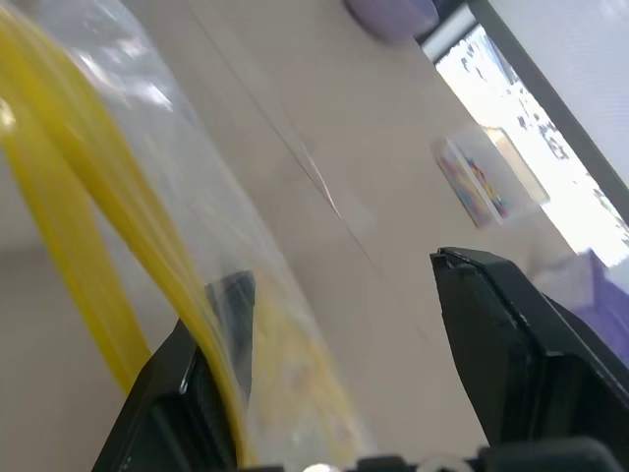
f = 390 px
### Camera-to-surface at (444, 263) range, in cm?
9.3 cm

### Depth to the surface at (414, 207), please. Report lengths in cm.
32.8 cm

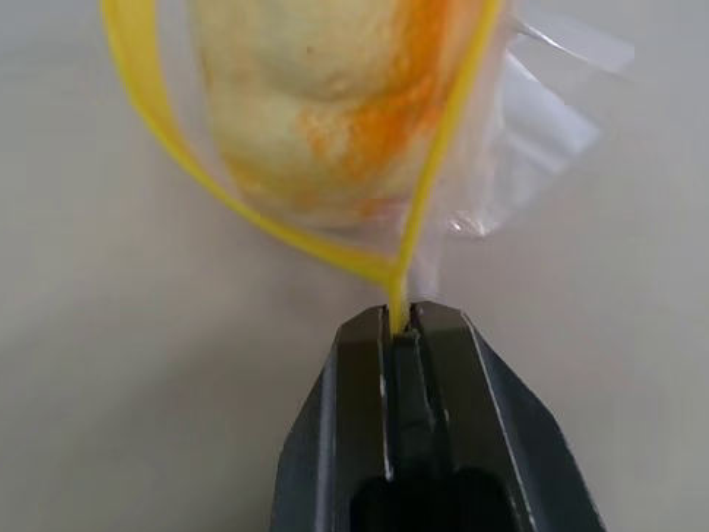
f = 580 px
### Camera-to-surface at (493, 364) range, in cm?
7.2 cm

### Depth to the surface at (410, 466), please. Report lengths in cm.
6.6 cm

